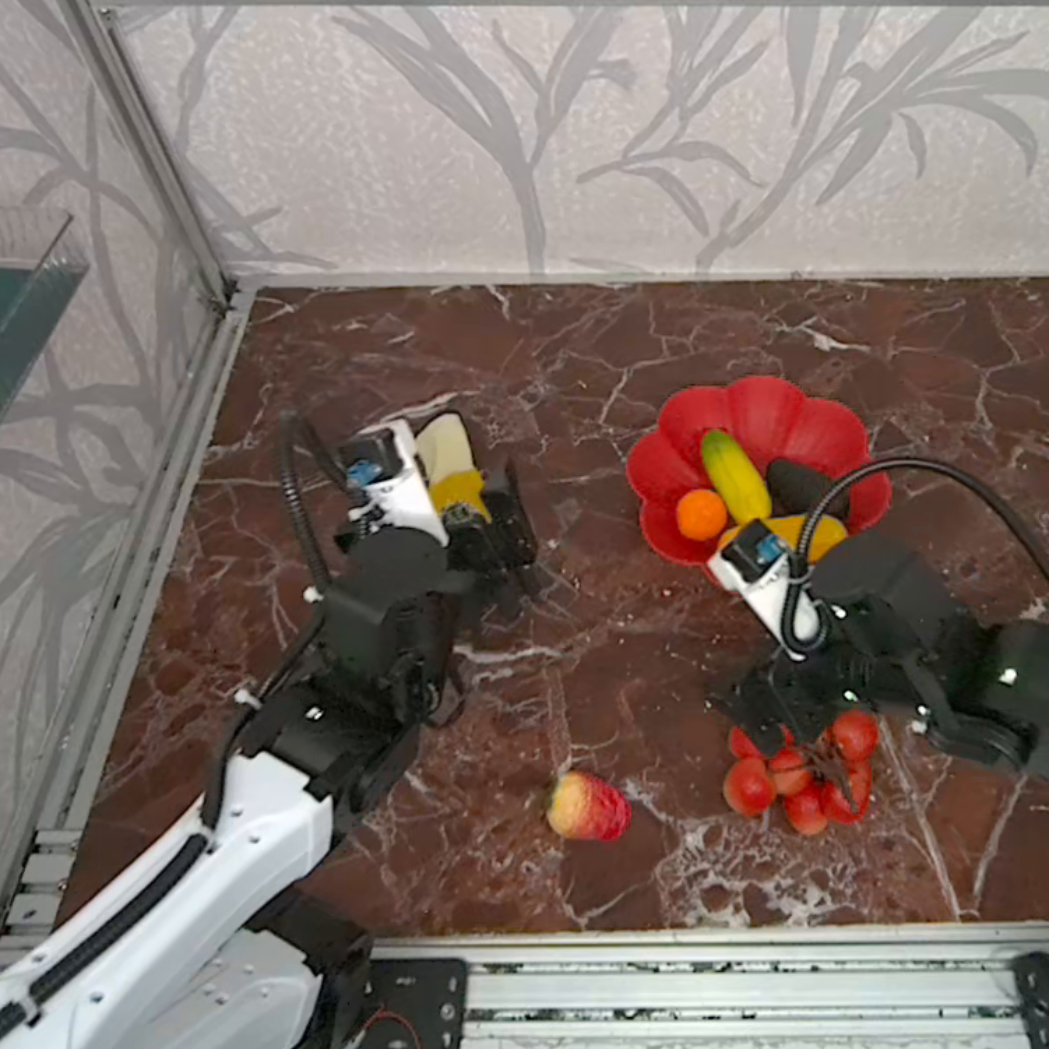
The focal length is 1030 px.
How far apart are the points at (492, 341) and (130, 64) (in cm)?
46.1
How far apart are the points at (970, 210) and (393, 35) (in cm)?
67.6
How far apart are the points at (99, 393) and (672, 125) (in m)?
0.652
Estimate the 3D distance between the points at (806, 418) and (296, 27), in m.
0.645
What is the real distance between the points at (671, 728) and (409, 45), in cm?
70.3
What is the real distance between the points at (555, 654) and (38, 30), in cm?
73.8
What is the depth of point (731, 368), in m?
1.166
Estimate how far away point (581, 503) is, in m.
1.041
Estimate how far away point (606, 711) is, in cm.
90.9
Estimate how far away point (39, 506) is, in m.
0.939
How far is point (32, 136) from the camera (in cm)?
93.3
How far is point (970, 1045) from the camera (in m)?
0.749
